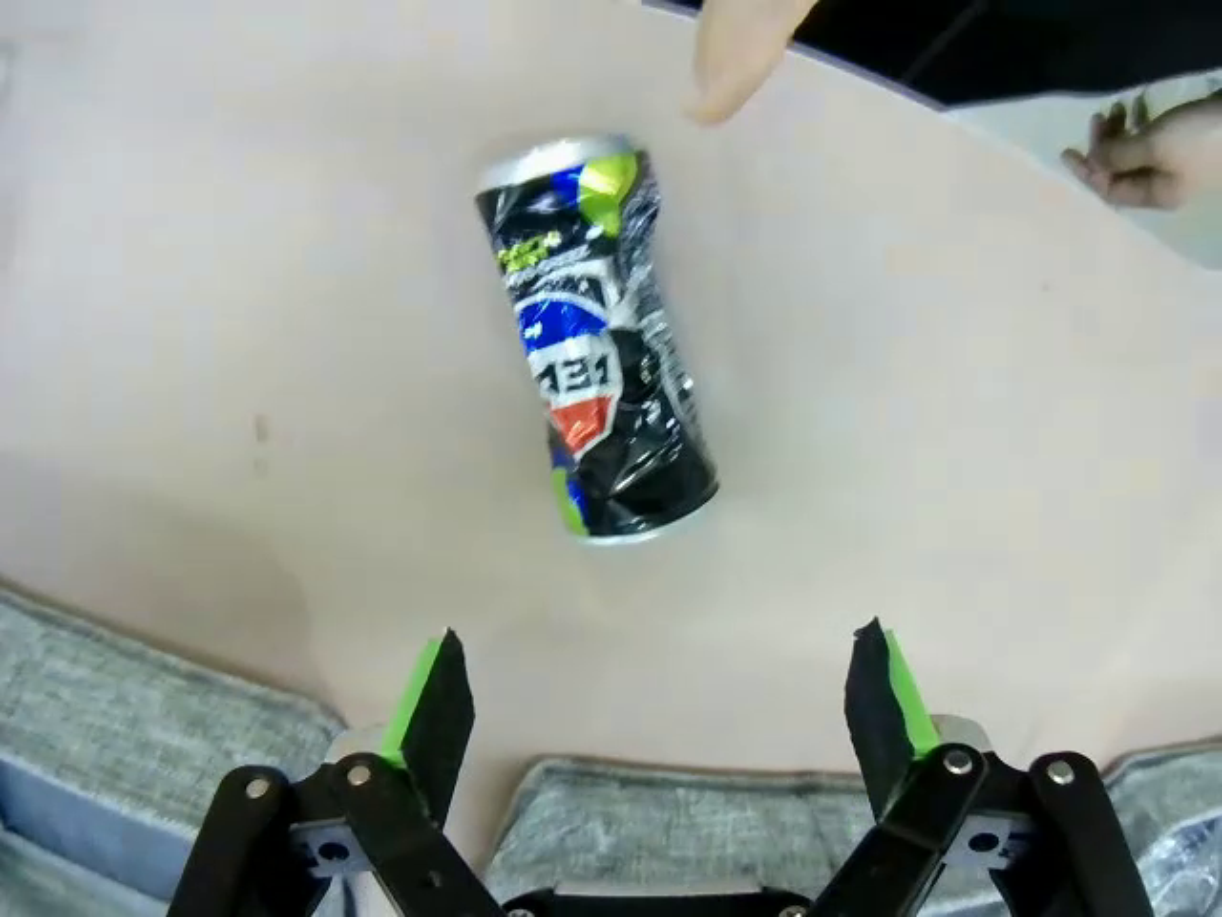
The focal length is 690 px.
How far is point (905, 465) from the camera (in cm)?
25.3
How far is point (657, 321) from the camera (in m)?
0.206
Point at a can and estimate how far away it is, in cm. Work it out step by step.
Location: (596, 367)
Edges: (552, 143), (663, 528)
Size in pixels = sqrt((663 - 552)**2 + (528 - 143)**2) = 401 px
Actual size ~ 11.0 cm
Depth = focal length * actual size / size in pixels = 690 * 11.0 / 401 = 18.9 cm
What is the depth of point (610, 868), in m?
0.227
